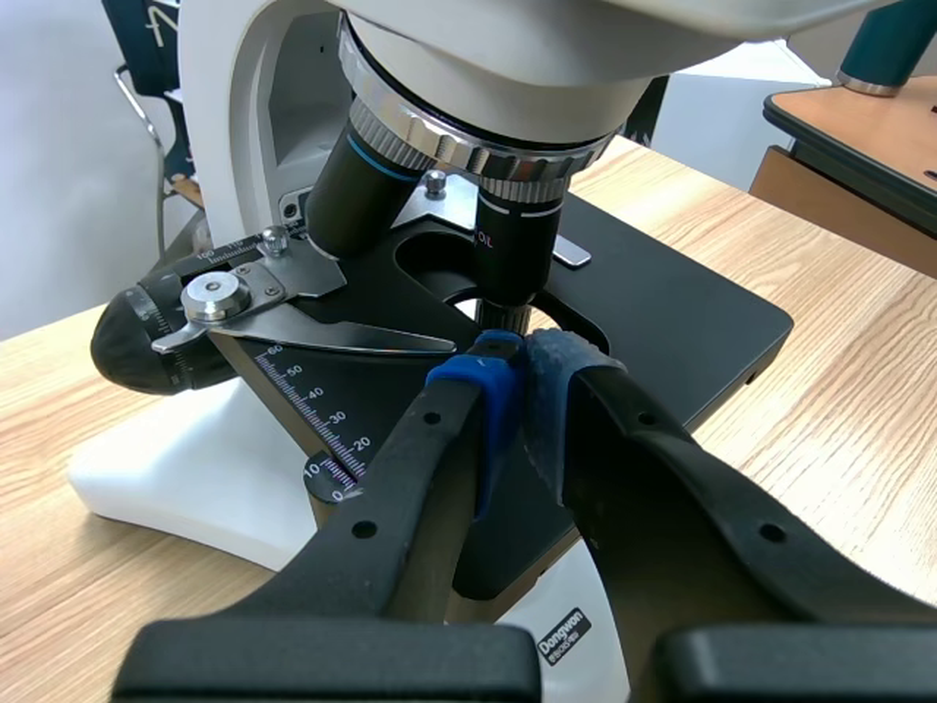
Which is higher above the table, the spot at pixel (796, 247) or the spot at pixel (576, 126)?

the spot at pixel (576, 126)

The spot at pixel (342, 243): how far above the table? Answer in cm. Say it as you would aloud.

twenty centimetres

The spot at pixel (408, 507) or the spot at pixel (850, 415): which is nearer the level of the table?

the spot at pixel (850, 415)

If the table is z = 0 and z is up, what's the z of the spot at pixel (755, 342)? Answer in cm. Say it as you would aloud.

eighteen centimetres

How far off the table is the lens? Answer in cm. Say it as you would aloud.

twenty-nine centimetres

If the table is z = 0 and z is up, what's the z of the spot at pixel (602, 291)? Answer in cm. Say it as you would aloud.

eighteen centimetres

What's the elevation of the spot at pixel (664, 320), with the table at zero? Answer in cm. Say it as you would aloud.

eighteen centimetres

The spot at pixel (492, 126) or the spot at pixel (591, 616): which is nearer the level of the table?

the spot at pixel (591, 616)

